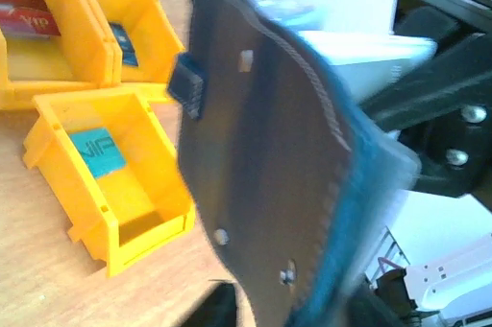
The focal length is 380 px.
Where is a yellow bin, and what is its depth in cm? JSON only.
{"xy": [126, 213], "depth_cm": 43.7}
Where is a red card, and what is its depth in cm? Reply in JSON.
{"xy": [23, 13], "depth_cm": 43.8}
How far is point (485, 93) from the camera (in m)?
0.120
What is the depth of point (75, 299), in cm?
35.8
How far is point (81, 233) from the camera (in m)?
0.367
